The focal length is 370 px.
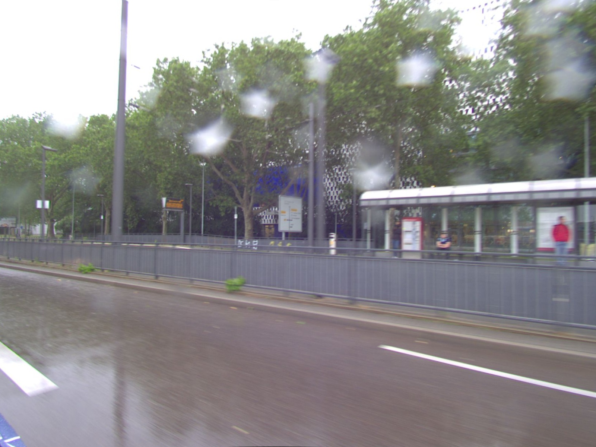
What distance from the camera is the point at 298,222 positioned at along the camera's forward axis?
115ft

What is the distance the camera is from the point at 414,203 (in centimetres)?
1859

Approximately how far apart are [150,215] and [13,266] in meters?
51.6

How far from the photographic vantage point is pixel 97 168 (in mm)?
42605

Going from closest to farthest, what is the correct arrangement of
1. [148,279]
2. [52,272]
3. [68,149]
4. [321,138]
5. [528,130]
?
[321,138]
[148,279]
[52,272]
[528,130]
[68,149]

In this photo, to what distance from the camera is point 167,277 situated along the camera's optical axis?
9463 mm

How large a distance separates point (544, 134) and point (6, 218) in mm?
93287

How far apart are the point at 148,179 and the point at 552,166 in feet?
133

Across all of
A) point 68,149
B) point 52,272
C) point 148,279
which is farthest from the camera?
point 68,149

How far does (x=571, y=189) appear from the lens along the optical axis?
13724mm

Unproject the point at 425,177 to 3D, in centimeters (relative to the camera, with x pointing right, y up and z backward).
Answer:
(1307, 465, -3908)

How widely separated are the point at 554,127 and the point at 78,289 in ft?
102

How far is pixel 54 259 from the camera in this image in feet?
42.8

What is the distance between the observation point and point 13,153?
191 ft

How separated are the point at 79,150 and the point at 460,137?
4627cm

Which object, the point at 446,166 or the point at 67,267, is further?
the point at 446,166

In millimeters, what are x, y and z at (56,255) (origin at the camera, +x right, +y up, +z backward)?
(-8790, -1133, -13030)

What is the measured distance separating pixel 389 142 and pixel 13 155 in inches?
2414

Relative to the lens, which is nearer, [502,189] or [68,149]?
[502,189]

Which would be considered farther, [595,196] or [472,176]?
[472,176]

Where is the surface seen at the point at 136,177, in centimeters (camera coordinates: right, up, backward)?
(-2132, 594, -4772)

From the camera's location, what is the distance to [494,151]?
80.6 ft

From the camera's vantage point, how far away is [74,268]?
12.1 metres
